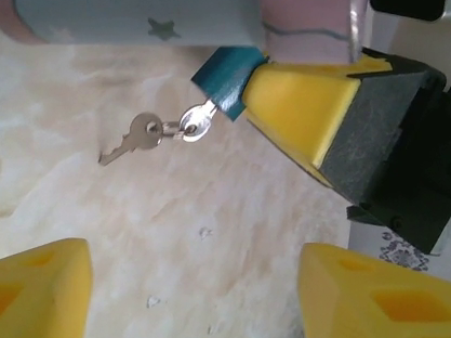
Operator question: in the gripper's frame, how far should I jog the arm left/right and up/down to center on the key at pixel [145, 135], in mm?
It's 22 mm to the left and 21 mm down in the gripper's frame.

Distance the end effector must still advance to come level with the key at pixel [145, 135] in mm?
Approx. 92 mm.

